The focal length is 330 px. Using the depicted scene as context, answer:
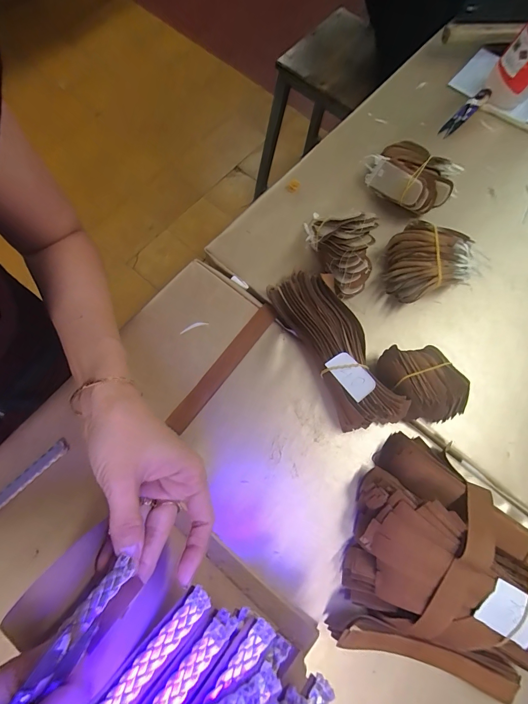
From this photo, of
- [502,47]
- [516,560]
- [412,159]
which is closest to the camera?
[516,560]

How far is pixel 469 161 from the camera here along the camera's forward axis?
0.456 m

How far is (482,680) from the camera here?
28.0cm

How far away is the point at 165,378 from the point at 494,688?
0.402m

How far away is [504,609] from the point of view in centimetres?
25.4

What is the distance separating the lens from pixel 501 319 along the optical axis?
1.286ft

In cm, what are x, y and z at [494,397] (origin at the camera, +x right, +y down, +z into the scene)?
(25.6, 5.0, 36.6)

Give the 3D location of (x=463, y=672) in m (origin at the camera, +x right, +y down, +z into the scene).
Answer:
(0.171, 0.274, 0.283)

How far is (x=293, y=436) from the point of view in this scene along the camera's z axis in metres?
0.344

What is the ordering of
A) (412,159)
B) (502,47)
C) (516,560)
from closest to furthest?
(516,560), (412,159), (502,47)

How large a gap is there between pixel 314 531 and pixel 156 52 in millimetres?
1679

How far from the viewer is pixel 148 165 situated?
1.347 m

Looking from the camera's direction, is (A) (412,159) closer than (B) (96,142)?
Yes

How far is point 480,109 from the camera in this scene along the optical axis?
17.72 inches

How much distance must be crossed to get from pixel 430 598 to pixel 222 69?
5.284 feet

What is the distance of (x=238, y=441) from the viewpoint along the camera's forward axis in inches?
13.41

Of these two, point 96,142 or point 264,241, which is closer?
point 264,241

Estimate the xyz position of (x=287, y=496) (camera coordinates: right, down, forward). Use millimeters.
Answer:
(23, 143, 327)

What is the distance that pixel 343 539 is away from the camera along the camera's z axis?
318 mm

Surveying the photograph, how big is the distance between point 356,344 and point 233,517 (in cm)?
21.0

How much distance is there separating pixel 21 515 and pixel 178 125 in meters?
1.433

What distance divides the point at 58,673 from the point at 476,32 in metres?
0.766
